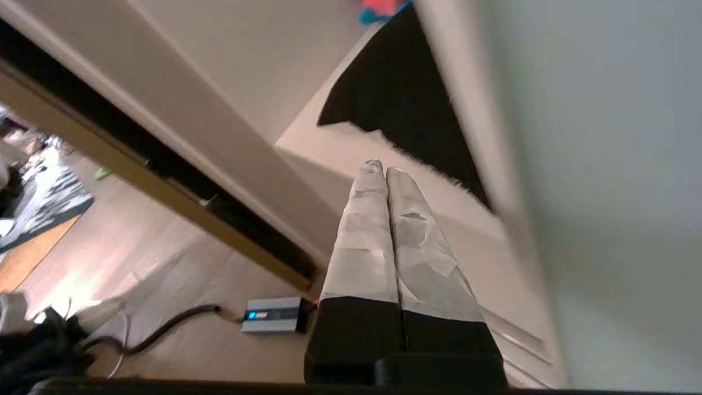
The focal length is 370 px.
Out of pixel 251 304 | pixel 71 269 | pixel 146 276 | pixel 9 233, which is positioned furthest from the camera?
pixel 9 233

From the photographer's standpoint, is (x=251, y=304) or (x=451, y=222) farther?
(x=251, y=304)

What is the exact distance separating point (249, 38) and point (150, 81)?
178 mm

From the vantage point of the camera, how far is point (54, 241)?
2206 millimetres

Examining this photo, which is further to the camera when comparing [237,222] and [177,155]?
[237,222]

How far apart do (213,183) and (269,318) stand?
1.594 ft

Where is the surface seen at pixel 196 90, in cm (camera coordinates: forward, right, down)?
(62.5, -26.6, -18.3)

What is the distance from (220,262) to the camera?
142.5 centimetres

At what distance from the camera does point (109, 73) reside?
54.1 cm

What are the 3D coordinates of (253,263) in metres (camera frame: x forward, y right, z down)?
(1.336, -0.357, 0.242)

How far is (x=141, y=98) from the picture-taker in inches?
22.83

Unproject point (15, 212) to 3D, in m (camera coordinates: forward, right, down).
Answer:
(2.796, -2.598, 0.113)

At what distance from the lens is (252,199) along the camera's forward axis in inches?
30.97

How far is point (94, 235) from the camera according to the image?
6.704 feet

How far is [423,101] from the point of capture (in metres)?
0.465

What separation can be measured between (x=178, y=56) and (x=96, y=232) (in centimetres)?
192.9

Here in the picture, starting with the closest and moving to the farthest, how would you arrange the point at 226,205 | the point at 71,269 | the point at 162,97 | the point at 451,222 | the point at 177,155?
the point at 451,222 < the point at 162,97 < the point at 177,155 < the point at 226,205 < the point at 71,269

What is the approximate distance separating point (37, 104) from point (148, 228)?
140.2cm

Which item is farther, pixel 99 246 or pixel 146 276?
pixel 99 246

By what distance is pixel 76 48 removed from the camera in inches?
19.94

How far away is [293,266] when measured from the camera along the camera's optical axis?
3.638 feet

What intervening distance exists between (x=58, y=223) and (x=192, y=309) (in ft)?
5.522

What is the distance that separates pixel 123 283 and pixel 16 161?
2.408m
